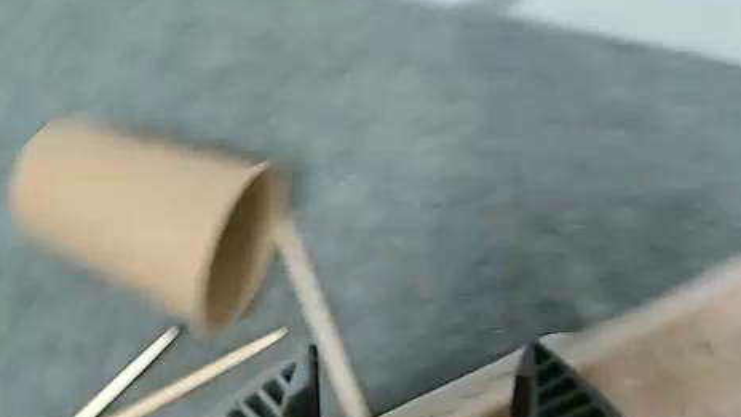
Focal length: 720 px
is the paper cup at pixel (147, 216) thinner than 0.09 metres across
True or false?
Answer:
true
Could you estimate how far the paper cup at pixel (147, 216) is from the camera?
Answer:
26.8 centimetres
